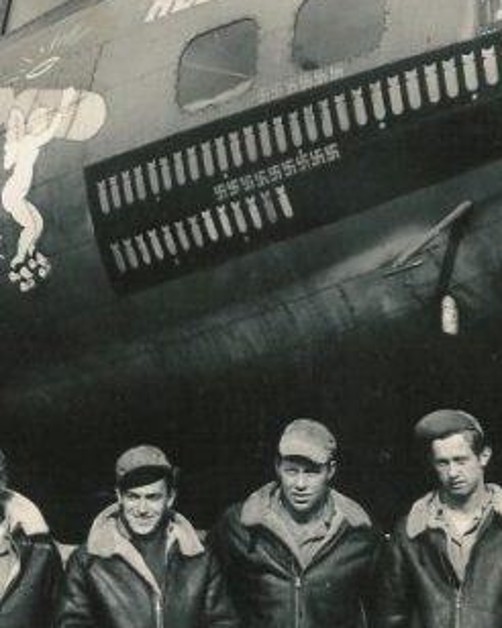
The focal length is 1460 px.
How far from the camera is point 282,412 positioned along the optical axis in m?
6.95

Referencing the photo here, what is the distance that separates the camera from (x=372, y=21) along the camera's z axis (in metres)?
6.45

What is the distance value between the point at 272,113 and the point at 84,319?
1454 millimetres

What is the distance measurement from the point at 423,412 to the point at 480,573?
1232 mm

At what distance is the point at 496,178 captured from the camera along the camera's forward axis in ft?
20.3

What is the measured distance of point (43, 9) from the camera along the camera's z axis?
8.67m

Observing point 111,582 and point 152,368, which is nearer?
point 111,582

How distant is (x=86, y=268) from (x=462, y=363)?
192 cm

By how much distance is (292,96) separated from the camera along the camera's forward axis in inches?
257

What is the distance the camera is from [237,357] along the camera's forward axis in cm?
688

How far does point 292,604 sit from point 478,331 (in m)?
1.45

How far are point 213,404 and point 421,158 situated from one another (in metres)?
1.62

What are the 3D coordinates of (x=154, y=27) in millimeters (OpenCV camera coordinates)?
(-483, -1411, 7367)

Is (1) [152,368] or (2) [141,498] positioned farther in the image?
(1) [152,368]

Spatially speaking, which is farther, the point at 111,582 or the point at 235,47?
the point at 235,47

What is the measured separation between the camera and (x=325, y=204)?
6.49 m

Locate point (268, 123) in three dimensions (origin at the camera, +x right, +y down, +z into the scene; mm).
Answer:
(73, -836, 6566)

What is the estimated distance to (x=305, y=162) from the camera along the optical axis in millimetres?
6481

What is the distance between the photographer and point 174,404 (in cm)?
716

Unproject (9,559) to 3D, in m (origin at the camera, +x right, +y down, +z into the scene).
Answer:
(-0.97, 0.99, 5.78)

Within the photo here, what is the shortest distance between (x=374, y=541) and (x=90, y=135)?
2.56m
